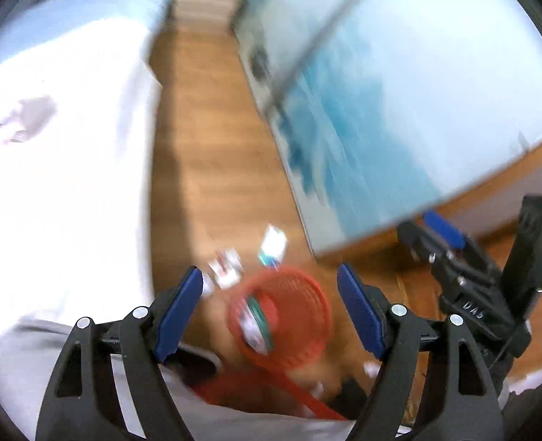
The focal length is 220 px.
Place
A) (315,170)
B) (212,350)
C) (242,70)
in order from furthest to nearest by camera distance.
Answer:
(242,70) → (315,170) → (212,350)

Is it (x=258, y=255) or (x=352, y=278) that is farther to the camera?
(x=258, y=255)

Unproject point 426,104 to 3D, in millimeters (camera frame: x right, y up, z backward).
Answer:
(421, 308, -412)

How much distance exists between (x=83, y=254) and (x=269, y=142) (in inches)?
39.94

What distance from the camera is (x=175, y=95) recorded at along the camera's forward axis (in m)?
0.93

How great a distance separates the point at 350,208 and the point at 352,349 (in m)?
0.72

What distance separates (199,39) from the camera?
1194mm

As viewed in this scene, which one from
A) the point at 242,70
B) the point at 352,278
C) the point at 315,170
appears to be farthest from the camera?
the point at 242,70

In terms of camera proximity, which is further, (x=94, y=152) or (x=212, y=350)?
(x=212, y=350)

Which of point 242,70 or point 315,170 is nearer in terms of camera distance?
point 315,170

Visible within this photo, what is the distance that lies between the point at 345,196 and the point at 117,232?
2.343 ft

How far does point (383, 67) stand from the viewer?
0.49m

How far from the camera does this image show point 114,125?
274 millimetres

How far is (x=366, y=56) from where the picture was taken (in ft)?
1.72

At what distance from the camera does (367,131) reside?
619mm

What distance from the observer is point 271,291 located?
2.563ft

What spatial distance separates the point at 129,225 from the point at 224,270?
53.0 cm

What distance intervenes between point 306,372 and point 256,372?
0.25 m

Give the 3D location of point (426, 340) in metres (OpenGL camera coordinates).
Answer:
(0.058, -0.045, -0.057)

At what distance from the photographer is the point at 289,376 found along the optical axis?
73.0 cm

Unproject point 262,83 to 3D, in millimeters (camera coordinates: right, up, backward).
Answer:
(-52, 821, -1130)

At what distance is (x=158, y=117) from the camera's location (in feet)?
2.80

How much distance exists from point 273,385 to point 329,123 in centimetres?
102.7
